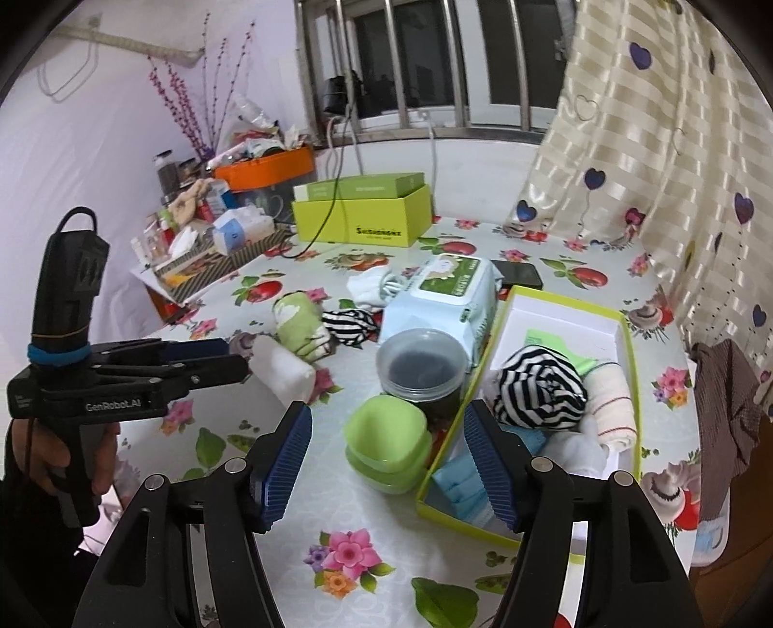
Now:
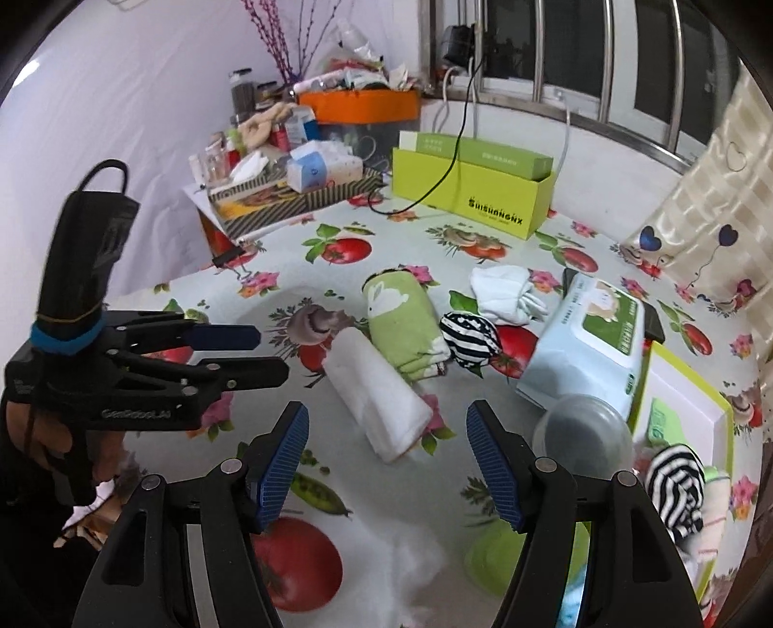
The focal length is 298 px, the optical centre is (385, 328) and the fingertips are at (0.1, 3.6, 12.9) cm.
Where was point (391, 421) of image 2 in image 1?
[291, 386]
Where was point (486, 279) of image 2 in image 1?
[357, 281]
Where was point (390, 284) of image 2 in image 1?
[288, 303]
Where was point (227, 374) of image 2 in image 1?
[190, 372]
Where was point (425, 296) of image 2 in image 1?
[316, 306]
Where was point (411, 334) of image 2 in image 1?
[301, 329]
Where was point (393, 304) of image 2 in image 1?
[290, 314]
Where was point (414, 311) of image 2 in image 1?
[304, 315]
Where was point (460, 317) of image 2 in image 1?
[341, 312]
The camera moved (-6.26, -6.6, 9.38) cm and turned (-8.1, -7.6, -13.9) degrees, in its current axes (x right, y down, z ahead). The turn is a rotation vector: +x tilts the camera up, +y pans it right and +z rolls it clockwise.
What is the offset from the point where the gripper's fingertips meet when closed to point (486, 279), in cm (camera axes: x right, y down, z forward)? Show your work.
In image 1: (357, 281)
Lens distortion: too large to triangulate
Estimated depth ≈ 26.9 cm
Right of the camera ≈ 9.5 cm
Down from the camera ≈ -4.7 cm
Offset = (right, down, depth) - fingertips = (9.5, -4.7, 26.9) - (0.1, 3.6, 12.9) = (9.4, -8.3, 14.0) cm
Between the fingers? no
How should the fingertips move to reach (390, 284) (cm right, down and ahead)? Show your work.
In image 1: (288, 303)
Lens distortion: too large to triangulate
Estimated depth ≈ 27.1 cm
Right of the camera = (x - centre x) * depth / focal length = (390 - 385) * 27.1 / 298 = 0.5 cm
Down from the camera = (y - centre y) * depth / focal length = (284 - 328) * 27.1 / 298 = -4.0 cm
Offset = (right, down, depth) - fingertips = (0.5, -4.0, 27.1) - (0.1, 3.6, 12.9) = (0.4, -7.6, 14.2) cm
Between the fingers? no
